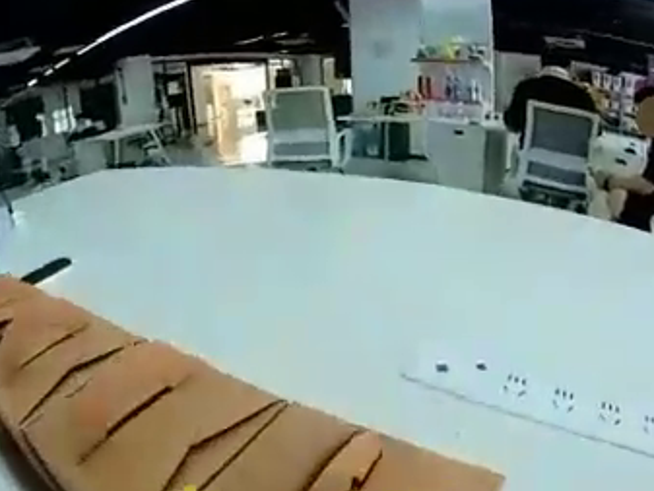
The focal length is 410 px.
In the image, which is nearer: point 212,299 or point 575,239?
point 212,299

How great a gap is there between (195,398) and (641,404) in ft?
1.080

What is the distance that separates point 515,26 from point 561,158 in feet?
11.541

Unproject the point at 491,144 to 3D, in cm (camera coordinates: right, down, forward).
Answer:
(116.7, -74.4, 269.5)

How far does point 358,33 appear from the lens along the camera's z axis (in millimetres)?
4764

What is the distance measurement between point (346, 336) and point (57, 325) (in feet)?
0.771

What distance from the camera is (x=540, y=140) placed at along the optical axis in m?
2.070

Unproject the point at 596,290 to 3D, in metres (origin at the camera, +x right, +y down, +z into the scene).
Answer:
(0.328, 0.041, 0.417)

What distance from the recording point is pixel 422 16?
11.056 ft

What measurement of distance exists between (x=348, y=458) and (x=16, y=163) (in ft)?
20.098

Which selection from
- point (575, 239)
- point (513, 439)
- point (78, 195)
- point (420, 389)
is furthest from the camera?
point (78, 195)

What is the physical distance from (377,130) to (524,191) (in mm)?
2136

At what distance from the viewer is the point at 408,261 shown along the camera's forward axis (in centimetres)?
49.7

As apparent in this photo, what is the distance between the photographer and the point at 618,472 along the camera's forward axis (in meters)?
0.188

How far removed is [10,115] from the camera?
4199mm

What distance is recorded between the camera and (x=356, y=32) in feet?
15.634

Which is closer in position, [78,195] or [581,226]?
[581,226]

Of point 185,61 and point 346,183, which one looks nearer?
point 346,183

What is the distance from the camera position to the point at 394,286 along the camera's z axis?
1.433 feet

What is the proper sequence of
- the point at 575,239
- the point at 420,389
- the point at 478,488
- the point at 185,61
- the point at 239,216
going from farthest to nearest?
1. the point at 185,61
2. the point at 239,216
3. the point at 575,239
4. the point at 420,389
5. the point at 478,488

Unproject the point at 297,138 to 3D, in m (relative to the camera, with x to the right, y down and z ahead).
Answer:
(-0.178, -0.692, 2.580)

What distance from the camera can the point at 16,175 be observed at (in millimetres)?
4394

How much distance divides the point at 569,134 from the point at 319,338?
2.248 metres
